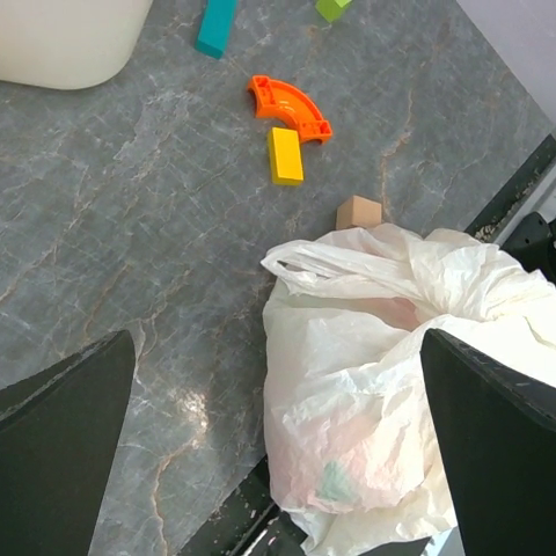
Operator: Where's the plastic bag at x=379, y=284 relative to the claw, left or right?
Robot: Right.
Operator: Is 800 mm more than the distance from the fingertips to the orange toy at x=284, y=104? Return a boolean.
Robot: True
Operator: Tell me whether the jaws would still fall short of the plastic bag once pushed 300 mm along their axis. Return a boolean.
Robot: False
